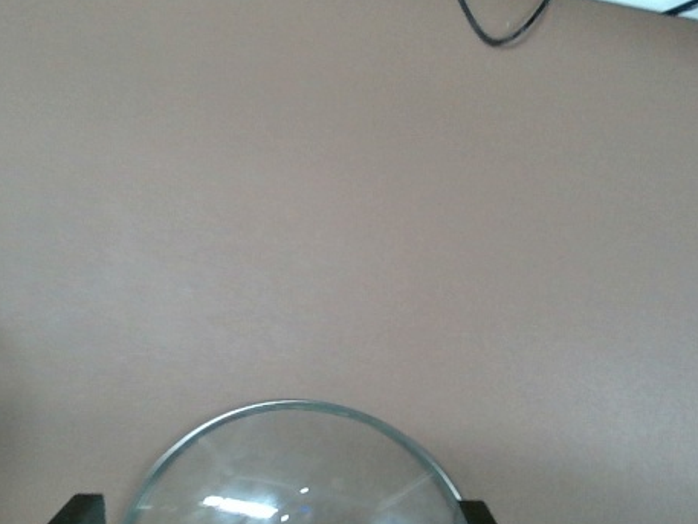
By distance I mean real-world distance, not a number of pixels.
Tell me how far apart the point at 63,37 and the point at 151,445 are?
0.302 meters

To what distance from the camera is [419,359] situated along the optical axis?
1.308ft

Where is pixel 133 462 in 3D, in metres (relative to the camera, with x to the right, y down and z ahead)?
(-0.143, 0.133, 0.376)

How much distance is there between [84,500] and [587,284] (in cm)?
36.2

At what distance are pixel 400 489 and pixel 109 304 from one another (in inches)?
9.17

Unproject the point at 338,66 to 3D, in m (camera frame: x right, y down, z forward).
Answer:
(-0.008, -0.141, 0.440)

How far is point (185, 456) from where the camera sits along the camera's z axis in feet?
1.242

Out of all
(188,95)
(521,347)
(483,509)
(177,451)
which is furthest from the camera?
(188,95)

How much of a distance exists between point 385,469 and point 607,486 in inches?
5.77

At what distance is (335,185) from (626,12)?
0.253 meters

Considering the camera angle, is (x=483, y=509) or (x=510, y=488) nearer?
(x=483, y=509)

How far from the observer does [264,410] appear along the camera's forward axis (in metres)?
0.387

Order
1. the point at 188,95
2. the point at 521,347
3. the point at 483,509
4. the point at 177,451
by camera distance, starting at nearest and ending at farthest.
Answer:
the point at 483,509
the point at 177,451
the point at 521,347
the point at 188,95

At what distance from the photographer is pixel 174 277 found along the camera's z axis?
1.320 ft

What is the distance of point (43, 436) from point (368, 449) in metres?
0.218

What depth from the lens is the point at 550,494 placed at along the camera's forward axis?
1.262ft

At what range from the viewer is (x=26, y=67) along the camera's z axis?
429mm

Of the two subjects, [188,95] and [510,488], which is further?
[188,95]

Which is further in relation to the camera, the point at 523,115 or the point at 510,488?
the point at 523,115

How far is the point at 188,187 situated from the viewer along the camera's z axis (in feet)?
1.364

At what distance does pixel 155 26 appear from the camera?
44.0cm

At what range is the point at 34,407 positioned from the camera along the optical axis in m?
0.380

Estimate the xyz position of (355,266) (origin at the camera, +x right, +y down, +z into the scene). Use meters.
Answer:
(0.004, 0.004, 0.410)
